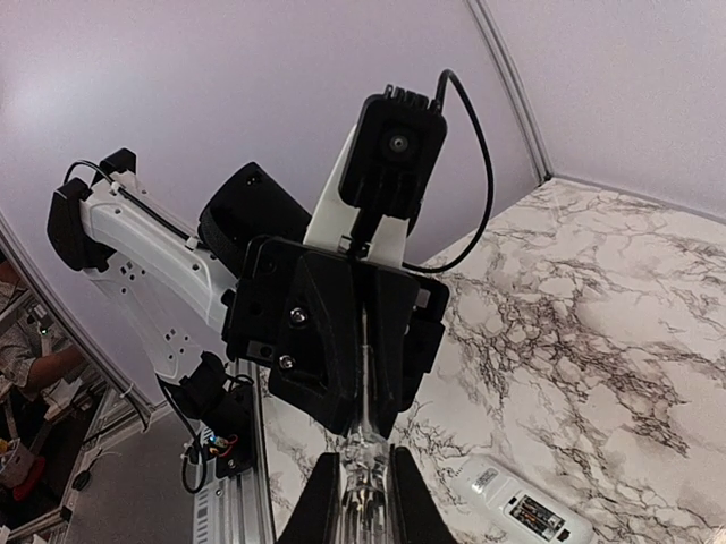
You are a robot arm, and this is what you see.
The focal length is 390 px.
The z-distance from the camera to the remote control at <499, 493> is 0.279 metres.
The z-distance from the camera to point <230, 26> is 0.560 metres.
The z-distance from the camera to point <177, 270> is 0.302 metres.
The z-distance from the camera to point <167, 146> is 0.599 metres.
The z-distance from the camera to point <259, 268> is 0.168 metres.
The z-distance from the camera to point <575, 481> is 0.267 metres.
